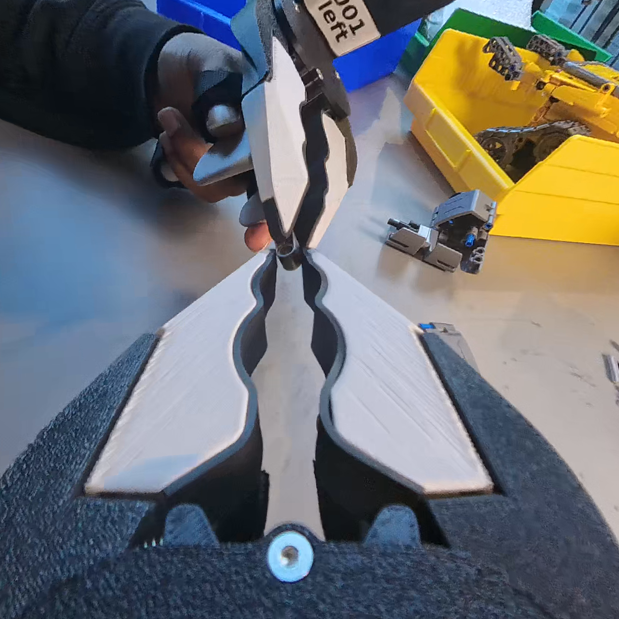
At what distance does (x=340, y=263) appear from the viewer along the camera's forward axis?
11.27 inches

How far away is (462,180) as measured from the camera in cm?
37.6

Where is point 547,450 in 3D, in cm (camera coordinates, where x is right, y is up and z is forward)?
(4.0, -2.4, 7.2)

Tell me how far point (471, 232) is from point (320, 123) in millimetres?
158

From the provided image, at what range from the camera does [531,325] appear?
30.2 cm

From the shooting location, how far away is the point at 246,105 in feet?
0.529

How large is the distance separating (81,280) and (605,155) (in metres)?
0.368

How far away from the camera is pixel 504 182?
1.065 ft

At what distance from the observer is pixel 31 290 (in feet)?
0.662

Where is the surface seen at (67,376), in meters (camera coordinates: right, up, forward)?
(-0.109, -0.029, 0.181)

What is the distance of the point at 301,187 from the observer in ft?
0.505

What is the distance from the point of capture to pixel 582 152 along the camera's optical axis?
0.977 ft

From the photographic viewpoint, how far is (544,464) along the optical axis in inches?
2.73

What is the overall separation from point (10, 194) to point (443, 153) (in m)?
0.354

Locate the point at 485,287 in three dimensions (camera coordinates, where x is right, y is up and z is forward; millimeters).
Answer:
(134, 18, 316)
